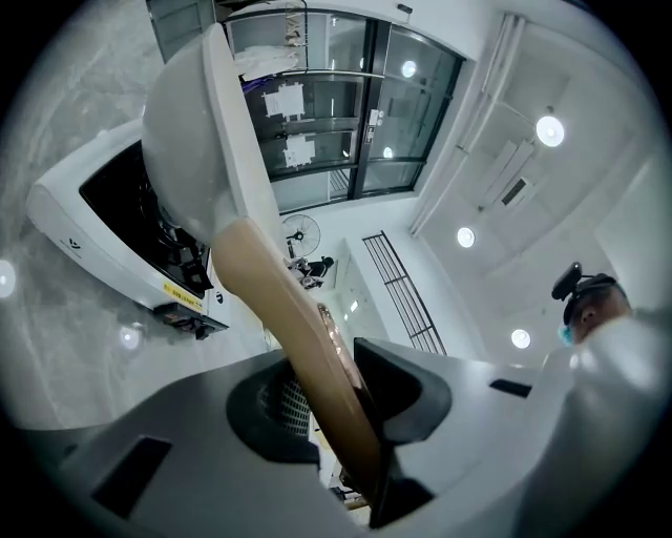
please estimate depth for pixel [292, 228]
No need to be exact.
2.8 meters.
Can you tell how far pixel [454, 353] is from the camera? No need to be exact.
3.3 meters.
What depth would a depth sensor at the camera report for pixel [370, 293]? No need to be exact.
4.0 meters.
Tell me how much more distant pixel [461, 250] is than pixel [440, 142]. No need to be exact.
1.0 meters.
